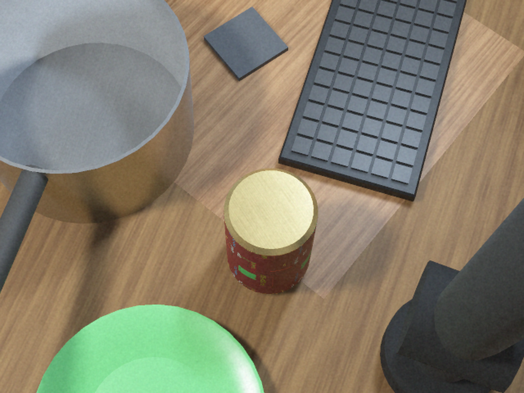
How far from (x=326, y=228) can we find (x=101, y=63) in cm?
27.5

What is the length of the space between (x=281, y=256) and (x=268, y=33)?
0.930 feet

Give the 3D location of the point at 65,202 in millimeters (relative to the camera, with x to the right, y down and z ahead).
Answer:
(-167, 5, 732)

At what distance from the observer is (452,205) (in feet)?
2.599

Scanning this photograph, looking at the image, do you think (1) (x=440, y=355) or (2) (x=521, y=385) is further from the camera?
(2) (x=521, y=385)

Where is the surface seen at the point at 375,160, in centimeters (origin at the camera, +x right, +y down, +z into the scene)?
(10.4, -3.3, 79.0)

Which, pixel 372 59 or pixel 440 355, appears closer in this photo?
pixel 440 355

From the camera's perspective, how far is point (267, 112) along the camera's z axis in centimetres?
82.8

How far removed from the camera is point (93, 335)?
722mm

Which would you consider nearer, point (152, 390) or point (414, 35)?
point (152, 390)

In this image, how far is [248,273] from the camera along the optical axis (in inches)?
28.02

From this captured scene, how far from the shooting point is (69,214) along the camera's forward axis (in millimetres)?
759

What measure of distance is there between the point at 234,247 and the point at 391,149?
7.86 inches

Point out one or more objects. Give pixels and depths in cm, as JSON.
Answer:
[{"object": "tile", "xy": [246, 43], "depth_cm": 85.1}]

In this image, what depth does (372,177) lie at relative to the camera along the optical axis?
2.581 feet

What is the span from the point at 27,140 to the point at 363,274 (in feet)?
1.104

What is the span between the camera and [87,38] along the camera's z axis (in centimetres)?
84.5

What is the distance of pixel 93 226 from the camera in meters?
0.780
